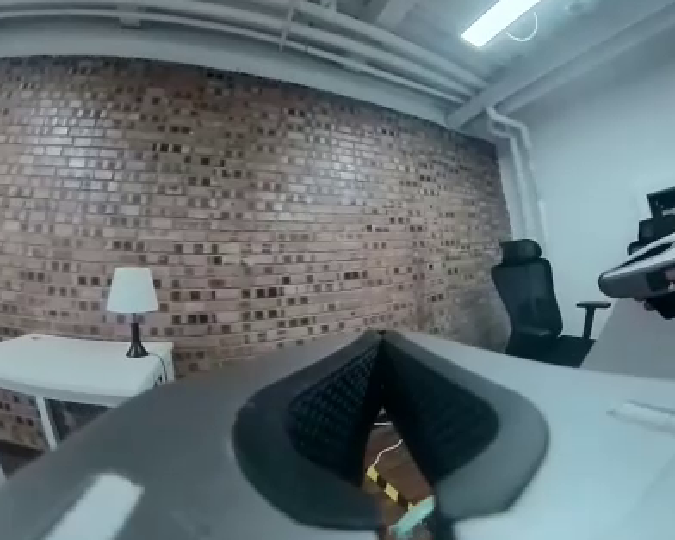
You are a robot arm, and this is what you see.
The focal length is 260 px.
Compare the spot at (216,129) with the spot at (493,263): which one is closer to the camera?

the spot at (216,129)

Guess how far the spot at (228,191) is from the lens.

1.37m

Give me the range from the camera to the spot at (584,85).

1.29m

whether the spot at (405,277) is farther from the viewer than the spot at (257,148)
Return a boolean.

true

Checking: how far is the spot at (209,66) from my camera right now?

1.26m

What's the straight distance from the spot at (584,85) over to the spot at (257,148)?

2.87m

